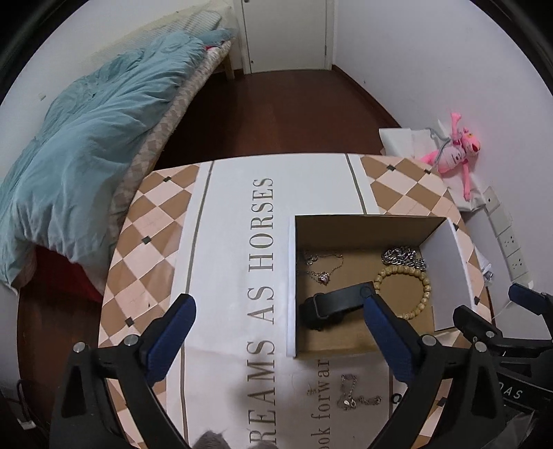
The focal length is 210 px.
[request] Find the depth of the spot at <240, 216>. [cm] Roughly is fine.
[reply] Somewhere near 28 centimeters.
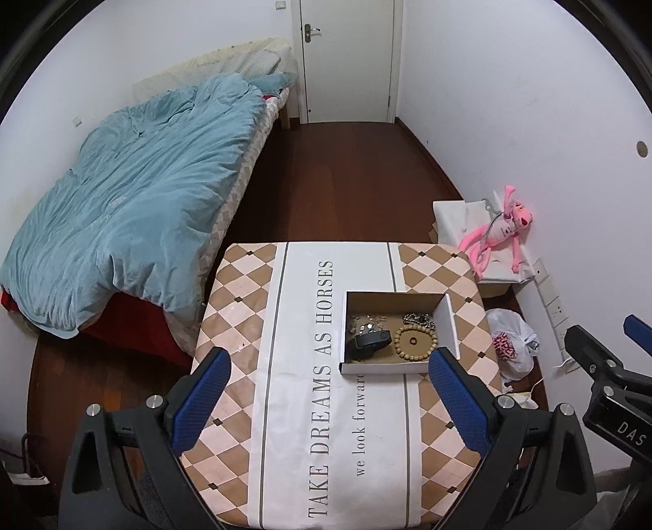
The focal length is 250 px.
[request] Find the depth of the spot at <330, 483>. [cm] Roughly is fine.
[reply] Somewhere near 28 centimeters.
